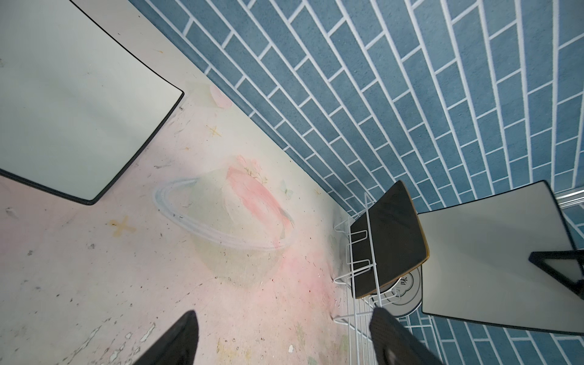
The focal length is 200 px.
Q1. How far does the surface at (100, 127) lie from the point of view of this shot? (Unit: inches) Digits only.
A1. 9.5

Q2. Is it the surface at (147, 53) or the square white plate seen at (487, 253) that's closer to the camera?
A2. surface at (147, 53)

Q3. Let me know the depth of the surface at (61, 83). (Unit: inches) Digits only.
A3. 9.1

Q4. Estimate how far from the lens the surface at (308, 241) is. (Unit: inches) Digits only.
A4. 18.6

